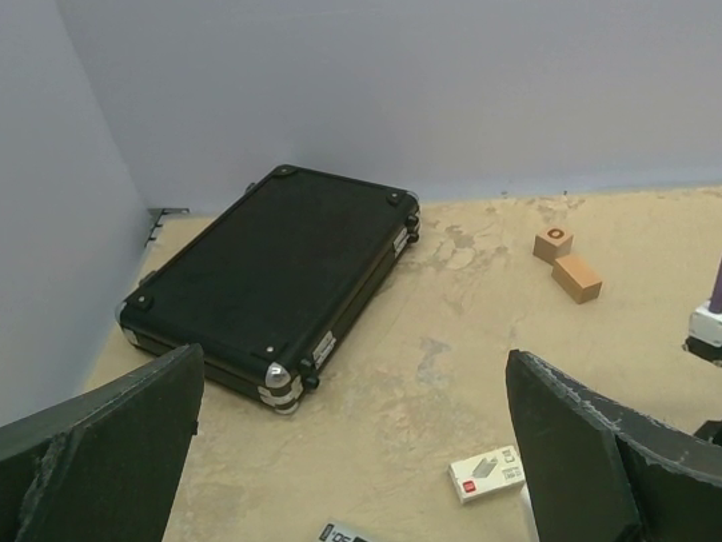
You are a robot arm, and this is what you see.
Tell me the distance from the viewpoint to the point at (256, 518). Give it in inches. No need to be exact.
16 inches

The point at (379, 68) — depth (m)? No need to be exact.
0.62 meters

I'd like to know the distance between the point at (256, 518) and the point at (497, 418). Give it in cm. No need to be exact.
22 centimeters

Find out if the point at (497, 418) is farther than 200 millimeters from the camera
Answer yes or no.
Yes

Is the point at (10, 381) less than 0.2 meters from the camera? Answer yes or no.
No

